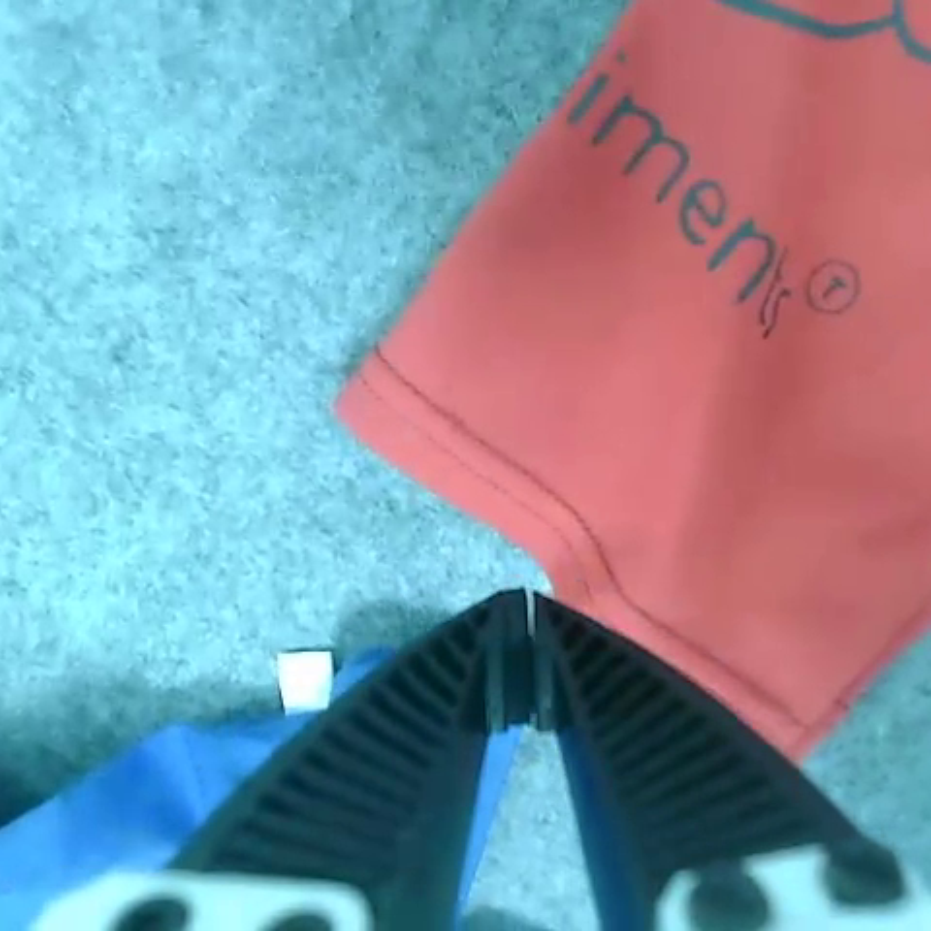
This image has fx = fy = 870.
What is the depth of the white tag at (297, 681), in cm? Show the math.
Physical span: about 1.4 cm
Opposite edges: (277, 683), (334, 678)
Apparent span = sqrt((334 - 277)^2 + (683 - 678)^2) = 57 px
Distance = focal length * physical span / apparent span = 870 * 1.4 / 57 = 21.4 cm
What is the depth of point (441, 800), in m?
0.093
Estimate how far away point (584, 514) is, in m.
0.195
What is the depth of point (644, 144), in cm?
17.4
